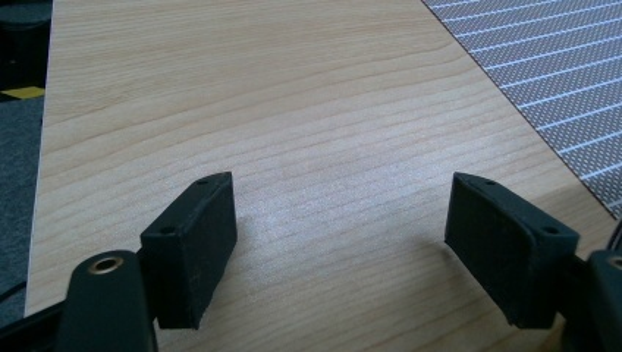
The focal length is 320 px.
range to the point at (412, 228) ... 0.111 meters
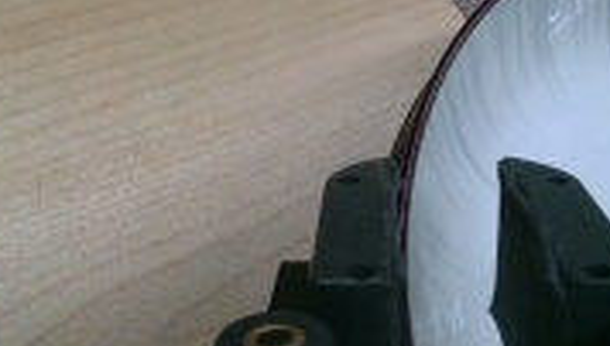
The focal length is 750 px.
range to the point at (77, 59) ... 0.173 meters
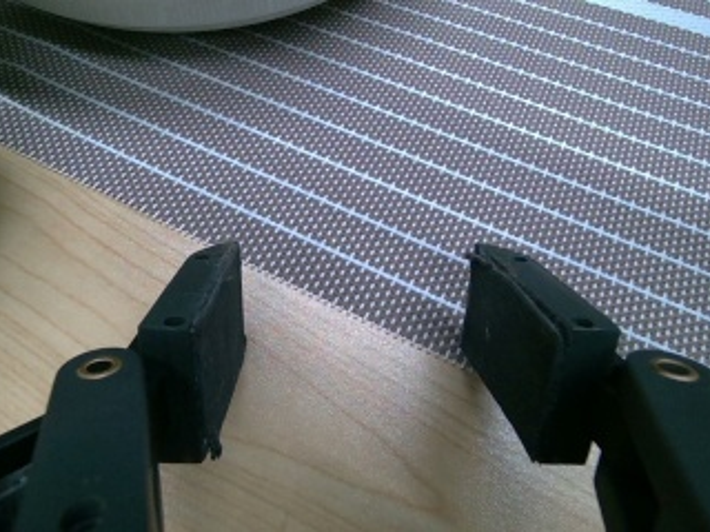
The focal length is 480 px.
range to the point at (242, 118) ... 0.139 meters
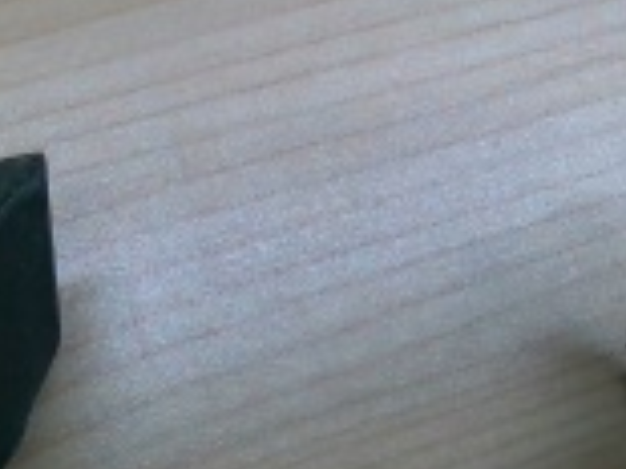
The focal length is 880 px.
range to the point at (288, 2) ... 0.131 meters
